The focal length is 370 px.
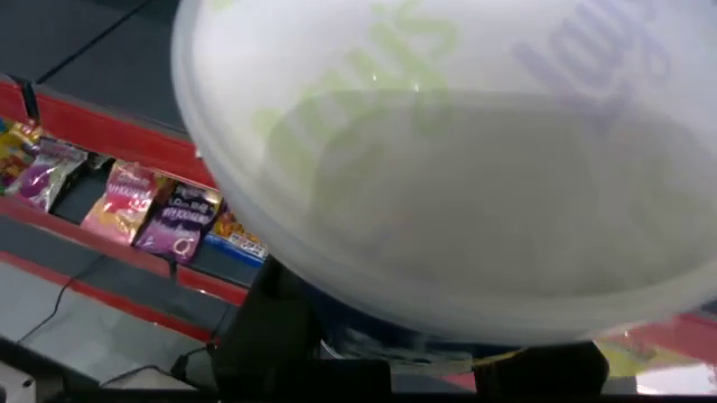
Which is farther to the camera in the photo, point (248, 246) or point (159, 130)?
point (248, 246)

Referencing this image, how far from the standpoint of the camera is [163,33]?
0.41m

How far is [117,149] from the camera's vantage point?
343mm

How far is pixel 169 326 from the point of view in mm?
1021

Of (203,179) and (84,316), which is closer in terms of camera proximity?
(203,179)

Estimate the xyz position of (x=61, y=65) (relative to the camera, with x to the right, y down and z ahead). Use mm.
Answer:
(-296, -141, 368)

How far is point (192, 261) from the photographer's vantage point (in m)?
0.69

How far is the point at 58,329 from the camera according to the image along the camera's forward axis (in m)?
1.05

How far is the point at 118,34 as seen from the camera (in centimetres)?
40.3

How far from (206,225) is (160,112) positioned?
0.41m

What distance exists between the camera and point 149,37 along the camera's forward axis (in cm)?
40.4

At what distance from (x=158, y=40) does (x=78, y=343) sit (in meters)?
1.02

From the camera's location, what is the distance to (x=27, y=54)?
0.37 meters

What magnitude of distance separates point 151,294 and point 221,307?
19.5 centimetres

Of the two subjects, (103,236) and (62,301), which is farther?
(62,301)

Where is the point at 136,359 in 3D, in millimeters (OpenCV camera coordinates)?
(-616, 432, 1032)

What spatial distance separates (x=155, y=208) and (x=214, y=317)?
1.371ft

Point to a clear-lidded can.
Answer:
[449,168]
